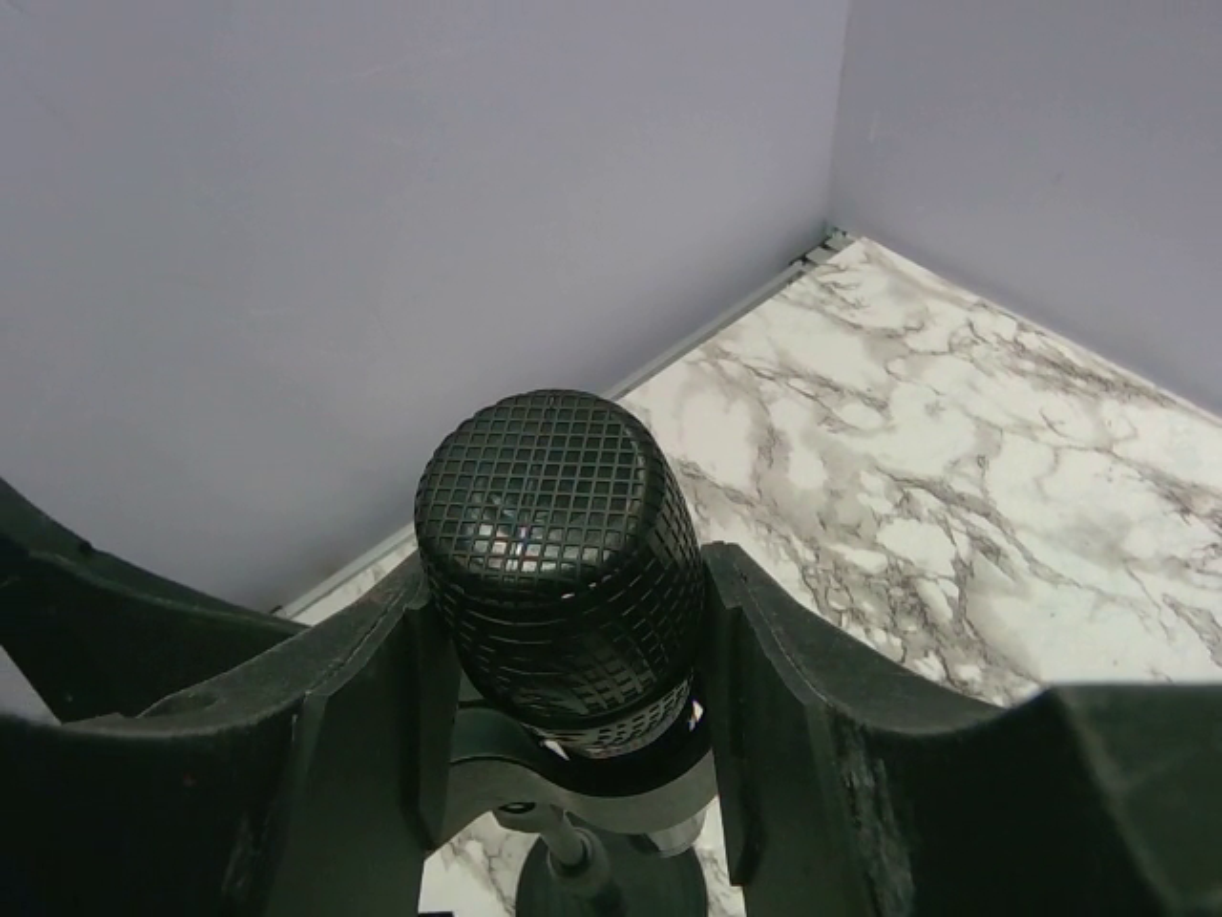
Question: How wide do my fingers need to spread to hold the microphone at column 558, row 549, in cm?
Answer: Something like 3.8 centimetres.

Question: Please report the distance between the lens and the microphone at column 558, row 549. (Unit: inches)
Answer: I'd estimate 3.8 inches.

